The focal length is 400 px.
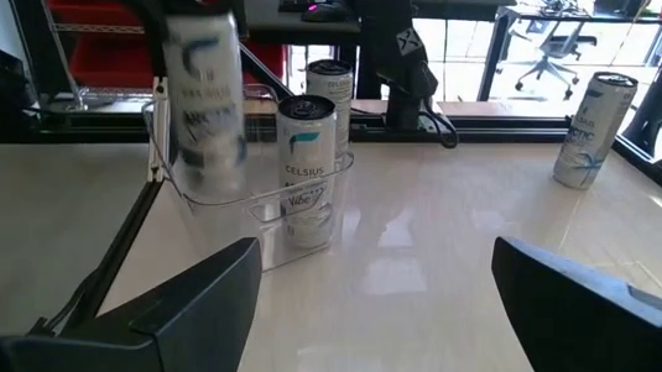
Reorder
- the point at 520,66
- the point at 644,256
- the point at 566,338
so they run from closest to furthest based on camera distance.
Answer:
the point at 566,338 → the point at 644,256 → the point at 520,66

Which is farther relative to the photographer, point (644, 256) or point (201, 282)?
point (644, 256)

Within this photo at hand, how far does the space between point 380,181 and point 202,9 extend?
0.352 metres

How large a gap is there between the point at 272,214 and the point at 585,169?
44.1cm

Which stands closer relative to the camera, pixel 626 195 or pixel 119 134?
pixel 626 195

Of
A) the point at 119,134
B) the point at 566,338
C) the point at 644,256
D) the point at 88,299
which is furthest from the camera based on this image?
the point at 119,134

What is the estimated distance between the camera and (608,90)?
1.598 ft

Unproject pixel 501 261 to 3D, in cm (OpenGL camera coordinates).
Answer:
(4.3, -1.9, -10.0)

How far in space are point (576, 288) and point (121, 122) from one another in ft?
2.380

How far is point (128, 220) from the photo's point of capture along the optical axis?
488 millimetres

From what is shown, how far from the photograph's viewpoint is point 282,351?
34.8 centimetres

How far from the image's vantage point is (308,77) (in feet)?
1.547

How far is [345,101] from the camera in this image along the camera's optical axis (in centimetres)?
49.2

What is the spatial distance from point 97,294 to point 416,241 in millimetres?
338

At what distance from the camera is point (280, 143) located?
37.1 cm

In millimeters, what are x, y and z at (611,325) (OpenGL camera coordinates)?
(46, -23, -64)

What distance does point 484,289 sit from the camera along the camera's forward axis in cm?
41.0

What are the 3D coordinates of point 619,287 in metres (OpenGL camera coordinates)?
(0.055, -0.019, -0.073)

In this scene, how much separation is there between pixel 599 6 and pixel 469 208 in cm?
260.8

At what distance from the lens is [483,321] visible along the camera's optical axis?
1.241ft

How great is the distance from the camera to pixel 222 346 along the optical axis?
0.267ft

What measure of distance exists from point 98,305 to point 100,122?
394 millimetres

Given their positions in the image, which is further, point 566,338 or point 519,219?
point 519,219
